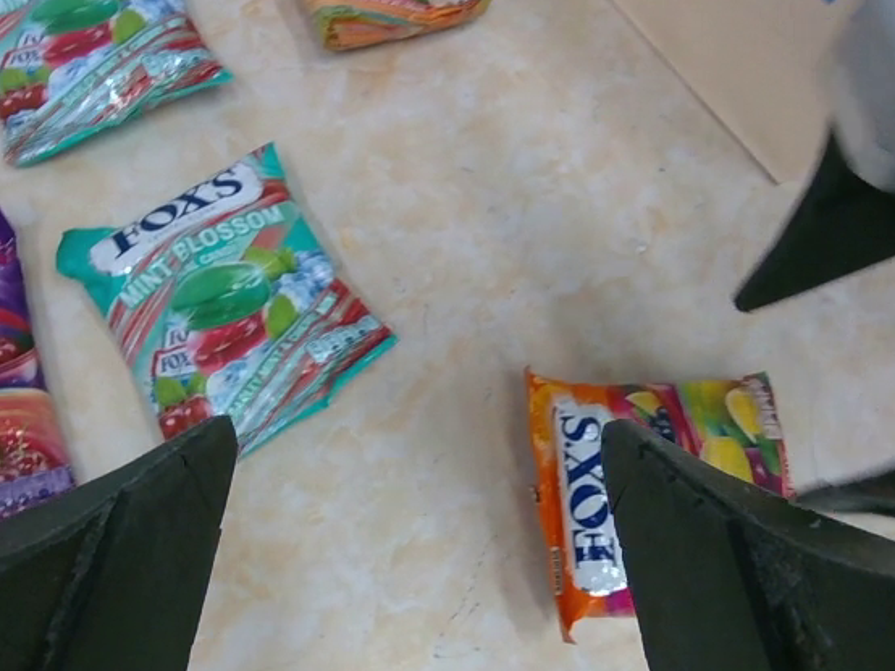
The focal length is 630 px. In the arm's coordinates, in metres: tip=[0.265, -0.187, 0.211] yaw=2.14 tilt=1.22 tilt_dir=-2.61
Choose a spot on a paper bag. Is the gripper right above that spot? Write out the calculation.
Paper bag: at (747, 31)
Where the gripper would land: (386, 516)
Gap right in the picture ≈ 0.210 m
Gap up in the picture ≈ 0.279 m
Picture right, in the arm's axes = (cos(yaw), sin(yaw)) = (cos(2.14), sin(2.14)) = (-0.539, 0.842)
Picture up, in the arm's axes = (-sin(yaw), cos(yaw)) = (-0.842, -0.539)
Move = gap right × picture right + gap up × picture up = 0.210 × (-0.539, 0.842) + 0.279 × (-0.842, -0.539) = (-0.348, 0.026) m
New position = tip + move = (0.265, -0.187) + (-0.348, 0.026) = (-0.083, -0.161) m
Length of the move = √((-0.348)² + 0.026²) = 0.349 m
Lined up (within 0.02 m)? 0.349 ≥ 0.02, so no
